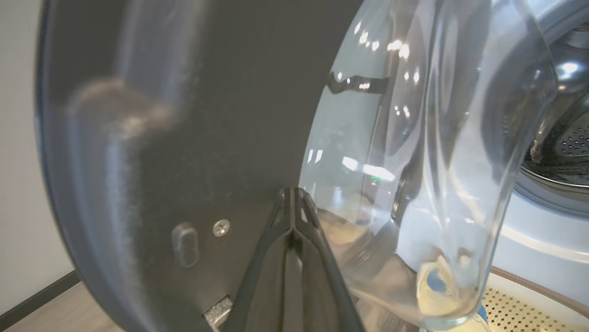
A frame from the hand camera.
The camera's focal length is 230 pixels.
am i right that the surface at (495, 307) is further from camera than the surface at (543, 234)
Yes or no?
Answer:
Yes
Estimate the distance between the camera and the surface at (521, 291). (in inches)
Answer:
Approx. 16.6 inches
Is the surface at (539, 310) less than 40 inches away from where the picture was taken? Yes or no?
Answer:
Yes
